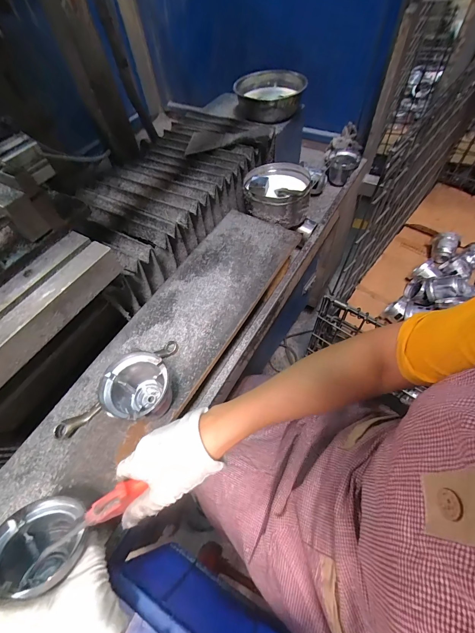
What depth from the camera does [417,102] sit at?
4.502 feet

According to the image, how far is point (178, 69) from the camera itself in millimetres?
1019

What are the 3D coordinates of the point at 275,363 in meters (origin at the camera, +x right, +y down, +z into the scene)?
(0.161, 0.198, 1.205)

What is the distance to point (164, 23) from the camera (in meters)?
0.888

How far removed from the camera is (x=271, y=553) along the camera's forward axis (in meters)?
0.396

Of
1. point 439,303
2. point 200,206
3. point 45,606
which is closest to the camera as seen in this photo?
point 45,606

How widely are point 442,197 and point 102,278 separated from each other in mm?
1373

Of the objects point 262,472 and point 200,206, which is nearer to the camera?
point 262,472

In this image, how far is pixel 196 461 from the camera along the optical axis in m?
0.272

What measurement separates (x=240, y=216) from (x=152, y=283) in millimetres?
257

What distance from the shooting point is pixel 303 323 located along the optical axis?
1282 millimetres

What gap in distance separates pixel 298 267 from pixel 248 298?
0.608 feet

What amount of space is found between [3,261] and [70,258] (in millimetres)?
80

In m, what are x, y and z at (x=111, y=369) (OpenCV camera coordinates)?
(-0.176, 0.073, 0.399)

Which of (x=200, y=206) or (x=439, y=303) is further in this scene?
(x=439, y=303)

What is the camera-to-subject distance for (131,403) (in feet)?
1.410

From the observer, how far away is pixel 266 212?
640mm

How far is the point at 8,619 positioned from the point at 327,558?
312mm

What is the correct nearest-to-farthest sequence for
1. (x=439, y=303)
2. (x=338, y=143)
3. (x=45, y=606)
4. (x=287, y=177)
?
(x=45, y=606) → (x=287, y=177) → (x=439, y=303) → (x=338, y=143)

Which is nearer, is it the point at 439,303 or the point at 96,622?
the point at 96,622

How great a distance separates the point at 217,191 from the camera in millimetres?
619

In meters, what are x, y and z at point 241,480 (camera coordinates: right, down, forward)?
(0.007, 0.292, 0.509)

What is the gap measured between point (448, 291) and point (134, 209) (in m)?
0.862
